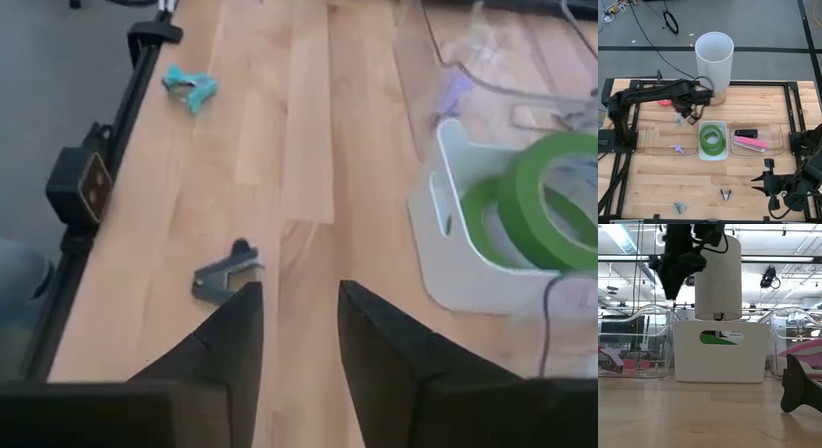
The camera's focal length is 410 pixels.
Estimate the camera's range to the green tape rolls seen at column 577, row 188. No need to be exact.
About 0.34 m from the camera.

I need to line up with the green tape rolls seen at column 577, row 188. How far sideways? No need to be exact.
It's 0.25 m right.

